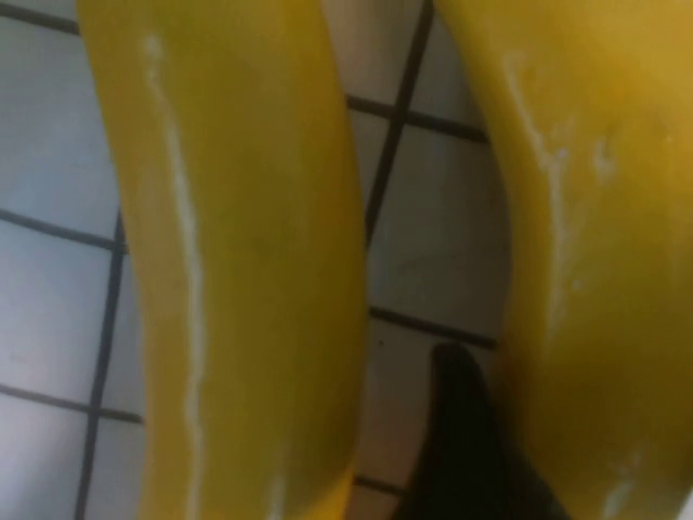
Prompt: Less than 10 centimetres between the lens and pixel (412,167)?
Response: no

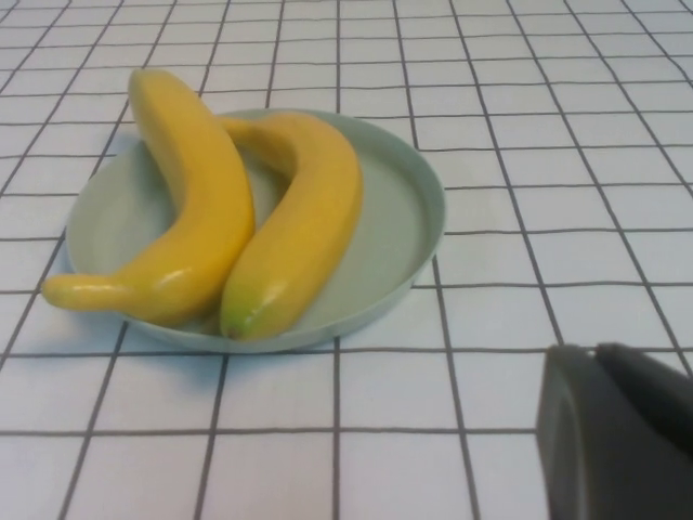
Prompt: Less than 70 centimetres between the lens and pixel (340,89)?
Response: yes

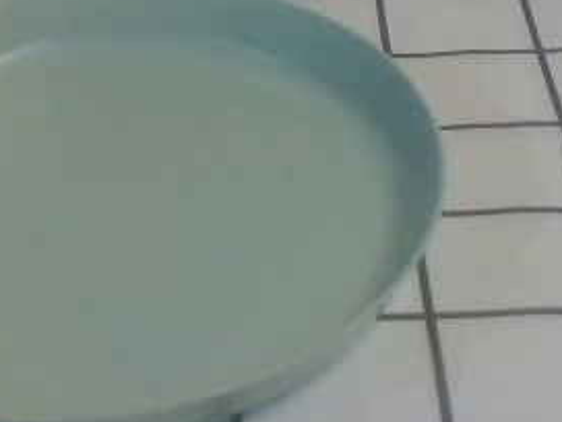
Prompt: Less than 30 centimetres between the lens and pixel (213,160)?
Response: no

